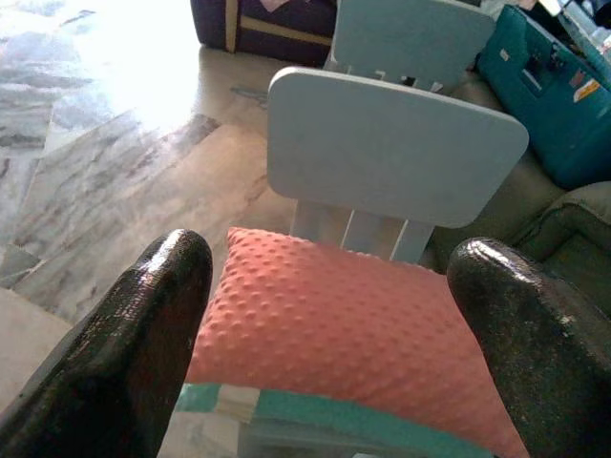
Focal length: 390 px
How far would I have to move to get from the spot at pixel (72,121) to the spot at pixel (577,404) in a straight line?
[A] 150.7 cm
[B] 101.5 cm
[C] 331.7 cm
[D] 223.6 cm

A

Okay, the spot at pixel (577,404) versus the spot at pixel (172,163): which one's closer to the camera?
[A] the spot at pixel (577,404)
[B] the spot at pixel (172,163)

A

How distant is the spot at pixel (414,122) from the spot at pixel (172,163)?
[A] 58.4 cm
[B] 91.7 cm
[C] 37.2 cm

B

Between the spot at pixel (72,121) and the spot at pixel (414,122), which is at greater depth?
[A] the spot at pixel (414,122)
[B] the spot at pixel (72,121)

B

How far is the spot at pixel (546,57) from where the picture was taken?
[A] 43.7 cm
[B] 307.8 cm
[C] 160.6 cm
[D] 83.8 cm

D

